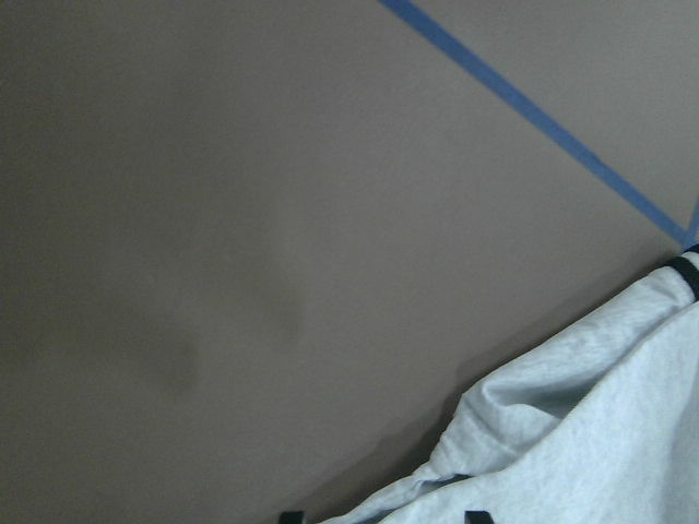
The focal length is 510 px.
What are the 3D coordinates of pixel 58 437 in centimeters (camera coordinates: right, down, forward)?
(-10.5, 6.2, 18.2)

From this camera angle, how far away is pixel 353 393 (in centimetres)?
23.0

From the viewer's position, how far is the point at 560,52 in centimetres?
27.3

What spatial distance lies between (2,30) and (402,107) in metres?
0.15

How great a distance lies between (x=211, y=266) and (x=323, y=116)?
79 millimetres

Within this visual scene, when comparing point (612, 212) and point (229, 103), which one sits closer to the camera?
point (229, 103)

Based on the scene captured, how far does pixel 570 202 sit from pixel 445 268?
3.58 inches

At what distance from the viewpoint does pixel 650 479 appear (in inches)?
11.86

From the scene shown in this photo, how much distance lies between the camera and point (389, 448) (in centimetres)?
23.9

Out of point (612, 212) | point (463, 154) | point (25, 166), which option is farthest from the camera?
point (612, 212)

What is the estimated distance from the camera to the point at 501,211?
26.1 centimetres

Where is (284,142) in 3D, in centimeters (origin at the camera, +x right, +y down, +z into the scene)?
(-2.7, -5.1, 20.9)

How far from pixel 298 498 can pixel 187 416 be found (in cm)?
6.3

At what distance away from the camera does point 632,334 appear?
0.29 metres

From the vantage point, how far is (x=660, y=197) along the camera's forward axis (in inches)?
12.46

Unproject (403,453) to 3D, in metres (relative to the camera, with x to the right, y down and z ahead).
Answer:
(0.025, 0.090, 0.242)

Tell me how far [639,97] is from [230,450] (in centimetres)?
29.9

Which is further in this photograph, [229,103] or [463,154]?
[463,154]

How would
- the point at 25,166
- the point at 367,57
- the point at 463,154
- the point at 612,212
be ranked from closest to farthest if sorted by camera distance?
1. the point at 25,166
2. the point at 367,57
3. the point at 463,154
4. the point at 612,212

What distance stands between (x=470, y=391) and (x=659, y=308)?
140 millimetres

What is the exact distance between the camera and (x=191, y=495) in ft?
0.67

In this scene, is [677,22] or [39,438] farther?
[677,22]

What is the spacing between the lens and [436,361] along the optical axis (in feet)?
0.81
